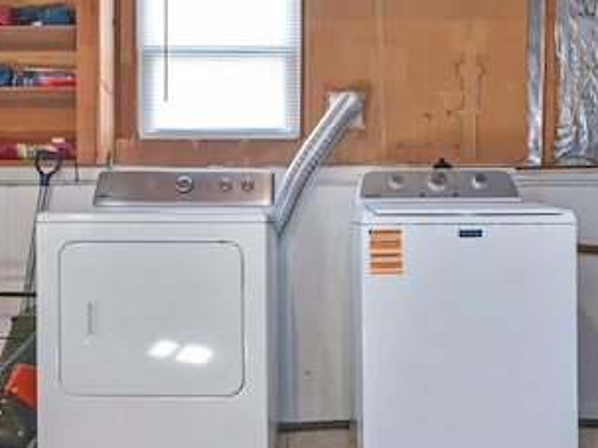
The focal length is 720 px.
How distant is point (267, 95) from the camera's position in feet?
11.0

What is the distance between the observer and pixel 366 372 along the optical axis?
2.22m

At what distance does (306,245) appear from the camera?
3.24 meters

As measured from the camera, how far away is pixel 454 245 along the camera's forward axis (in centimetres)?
220

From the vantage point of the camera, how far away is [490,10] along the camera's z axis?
10.9ft

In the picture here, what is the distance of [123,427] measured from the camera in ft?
7.40

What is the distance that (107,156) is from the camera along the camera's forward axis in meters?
3.21

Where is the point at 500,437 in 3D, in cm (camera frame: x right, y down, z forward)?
(62, 66, 219)

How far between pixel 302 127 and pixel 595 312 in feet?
5.19

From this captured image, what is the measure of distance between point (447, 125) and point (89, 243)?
5.86 ft

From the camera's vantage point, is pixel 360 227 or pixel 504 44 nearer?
pixel 360 227

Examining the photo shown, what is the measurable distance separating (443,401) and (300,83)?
5.59 ft

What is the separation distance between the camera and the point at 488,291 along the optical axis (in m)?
2.19

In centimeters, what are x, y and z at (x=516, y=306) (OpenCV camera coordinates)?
(67, 26, 219)

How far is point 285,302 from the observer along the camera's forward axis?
3244mm

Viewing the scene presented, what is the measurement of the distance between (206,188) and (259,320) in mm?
800

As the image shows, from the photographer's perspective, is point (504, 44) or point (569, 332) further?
point (504, 44)

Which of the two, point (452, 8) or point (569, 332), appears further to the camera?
point (452, 8)

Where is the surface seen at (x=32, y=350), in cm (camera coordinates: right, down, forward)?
(-96, 46, 257)

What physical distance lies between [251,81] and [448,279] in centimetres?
159

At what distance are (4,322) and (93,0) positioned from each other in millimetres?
1498
